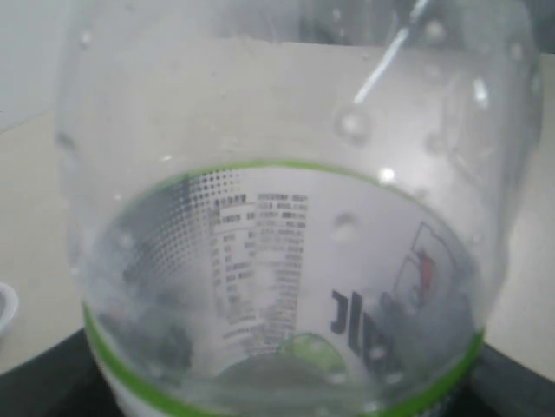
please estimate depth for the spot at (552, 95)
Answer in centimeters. Estimated at 50.2 centimeters.
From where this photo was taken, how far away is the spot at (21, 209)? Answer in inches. Its depth is about 13.8 inches.
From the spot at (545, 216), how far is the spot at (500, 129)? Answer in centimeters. That's roughly 11.7 centimeters.
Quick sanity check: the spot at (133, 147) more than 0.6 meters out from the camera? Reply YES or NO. NO.
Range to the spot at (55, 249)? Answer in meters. The camera is 0.306 meters from the spot at (55, 249).
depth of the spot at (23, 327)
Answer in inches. 9.7 inches or so.
